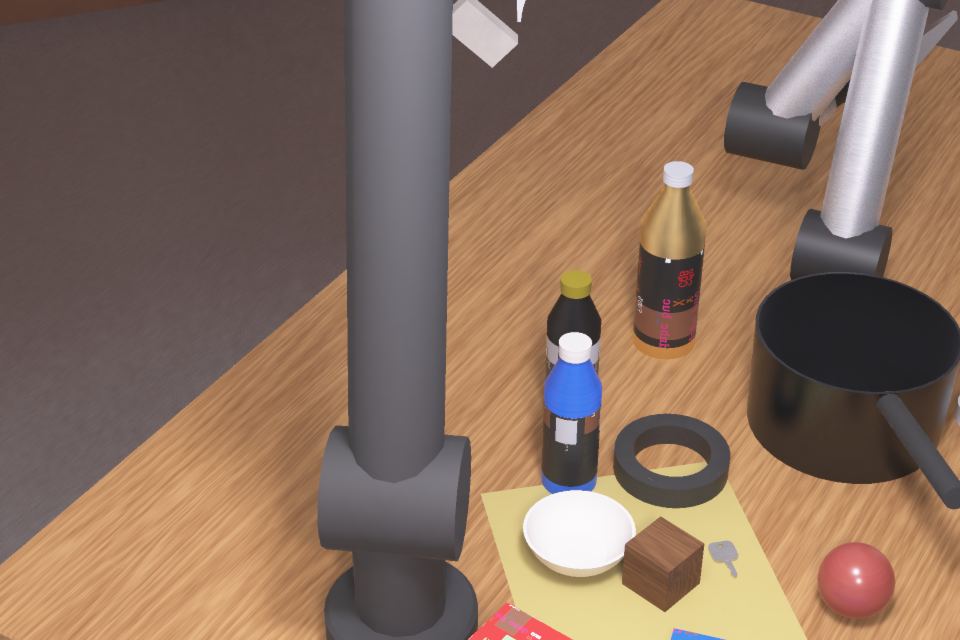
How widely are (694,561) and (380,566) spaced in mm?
295

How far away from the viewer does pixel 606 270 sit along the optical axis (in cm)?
184.4

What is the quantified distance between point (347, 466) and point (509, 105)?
2854 mm

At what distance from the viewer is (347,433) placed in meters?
1.282

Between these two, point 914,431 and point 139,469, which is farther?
point 139,469

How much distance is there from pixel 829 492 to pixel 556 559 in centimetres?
28.4

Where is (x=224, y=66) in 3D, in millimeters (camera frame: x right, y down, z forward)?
(-673, -668, 4197)

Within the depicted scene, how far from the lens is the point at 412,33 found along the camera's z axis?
1.097 m

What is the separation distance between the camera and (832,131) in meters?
2.106

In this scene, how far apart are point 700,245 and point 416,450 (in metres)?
0.515

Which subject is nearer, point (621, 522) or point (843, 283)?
point (621, 522)

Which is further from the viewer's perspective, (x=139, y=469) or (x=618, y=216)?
(x=618, y=216)

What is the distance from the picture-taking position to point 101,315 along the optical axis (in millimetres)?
3301

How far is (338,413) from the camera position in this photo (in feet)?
5.362

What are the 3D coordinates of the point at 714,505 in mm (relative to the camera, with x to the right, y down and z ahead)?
(224, 178, 1524)

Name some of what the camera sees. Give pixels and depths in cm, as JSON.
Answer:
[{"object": "pot", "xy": [858, 354], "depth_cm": 168.9}, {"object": "bowl", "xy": [578, 532], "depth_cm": 148.8}]

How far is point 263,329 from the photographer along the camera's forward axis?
3.262m

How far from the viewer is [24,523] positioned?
280.1 cm
